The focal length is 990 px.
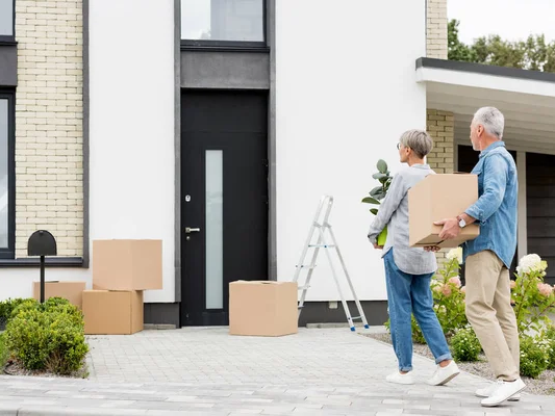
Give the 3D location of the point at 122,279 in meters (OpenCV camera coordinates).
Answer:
(-1.66, 0.76, 10.63)

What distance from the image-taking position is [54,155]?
1139 centimetres

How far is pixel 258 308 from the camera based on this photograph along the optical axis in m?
10.4

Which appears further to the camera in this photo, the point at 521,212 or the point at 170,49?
the point at 521,212

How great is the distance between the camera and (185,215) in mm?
11446

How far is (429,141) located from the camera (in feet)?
22.5

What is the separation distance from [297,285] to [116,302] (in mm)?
1966

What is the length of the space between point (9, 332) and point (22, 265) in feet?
12.6

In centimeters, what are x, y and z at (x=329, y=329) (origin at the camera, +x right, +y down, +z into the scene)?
(59, 137, 1122)

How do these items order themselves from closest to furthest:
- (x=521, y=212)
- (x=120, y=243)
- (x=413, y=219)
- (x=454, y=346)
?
1. (x=413, y=219)
2. (x=454, y=346)
3. (x=120, y=243)
4. (x=521, y=212)

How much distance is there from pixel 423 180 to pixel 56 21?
22.2 ft

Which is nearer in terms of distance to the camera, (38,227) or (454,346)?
(454,346)

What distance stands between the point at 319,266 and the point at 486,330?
5573 mm

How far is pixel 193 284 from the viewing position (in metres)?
11.4

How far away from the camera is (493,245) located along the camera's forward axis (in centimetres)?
596

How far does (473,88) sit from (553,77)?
94cm

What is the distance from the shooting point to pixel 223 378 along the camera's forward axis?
23.9 ft

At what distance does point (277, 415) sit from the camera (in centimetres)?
553

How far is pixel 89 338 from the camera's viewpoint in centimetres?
1019

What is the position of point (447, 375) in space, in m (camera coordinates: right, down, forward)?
(1.14, 1.12, 6.64)

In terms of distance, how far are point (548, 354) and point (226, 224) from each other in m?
4.79

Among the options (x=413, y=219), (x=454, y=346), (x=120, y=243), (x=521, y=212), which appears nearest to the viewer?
(x=413, y=219)
